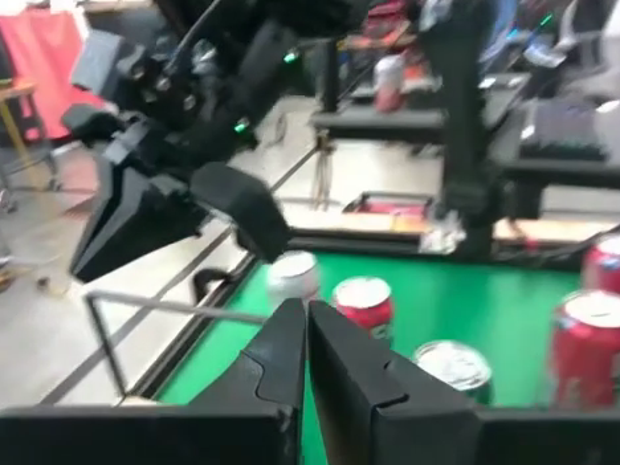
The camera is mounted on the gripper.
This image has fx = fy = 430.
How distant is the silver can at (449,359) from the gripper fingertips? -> The gap is 0.276 metres.
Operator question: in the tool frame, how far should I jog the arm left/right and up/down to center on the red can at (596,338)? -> Move the gripper 0.270 metres right and 0.144 metres down.
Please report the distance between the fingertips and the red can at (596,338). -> Approximately 0.375 metres.
